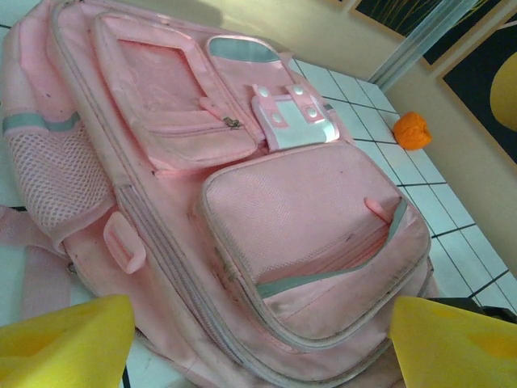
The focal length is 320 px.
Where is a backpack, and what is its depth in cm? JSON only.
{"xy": [202, 187], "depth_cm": 22.5}
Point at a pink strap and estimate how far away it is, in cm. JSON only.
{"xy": [45, 293], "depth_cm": 20.3}
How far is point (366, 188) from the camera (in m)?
0.317
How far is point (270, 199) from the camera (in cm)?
25.5
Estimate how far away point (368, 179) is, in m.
0.328
